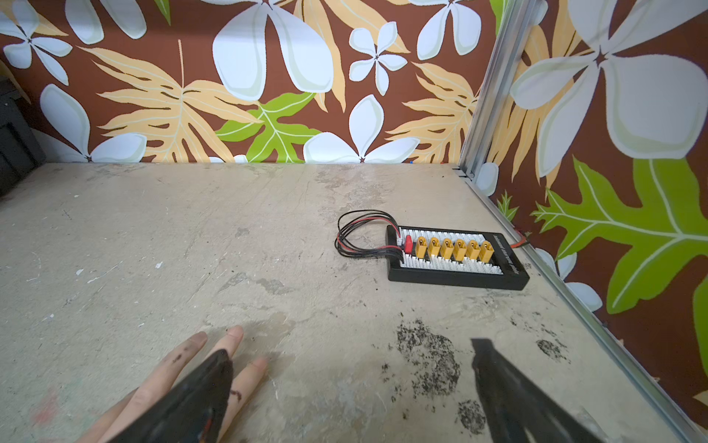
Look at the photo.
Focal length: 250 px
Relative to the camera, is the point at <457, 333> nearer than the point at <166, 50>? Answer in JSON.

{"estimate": true}

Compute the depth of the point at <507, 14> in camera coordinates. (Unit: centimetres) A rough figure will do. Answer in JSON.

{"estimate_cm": 39}

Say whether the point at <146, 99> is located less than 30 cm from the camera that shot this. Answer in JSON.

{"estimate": false}

